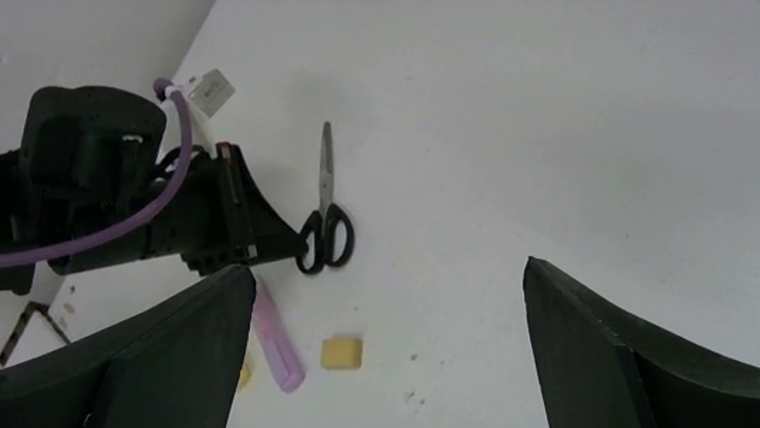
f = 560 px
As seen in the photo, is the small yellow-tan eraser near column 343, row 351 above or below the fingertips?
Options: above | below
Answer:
below
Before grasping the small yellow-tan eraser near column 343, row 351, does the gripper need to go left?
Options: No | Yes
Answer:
Yes
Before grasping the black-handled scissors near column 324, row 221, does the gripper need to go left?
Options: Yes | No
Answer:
Yes
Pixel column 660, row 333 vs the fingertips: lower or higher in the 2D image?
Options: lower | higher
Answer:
lower
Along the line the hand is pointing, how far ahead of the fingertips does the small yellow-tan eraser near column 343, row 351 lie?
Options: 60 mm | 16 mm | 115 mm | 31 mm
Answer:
115 mm
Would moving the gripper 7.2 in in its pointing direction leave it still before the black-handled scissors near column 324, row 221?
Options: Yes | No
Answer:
Yes
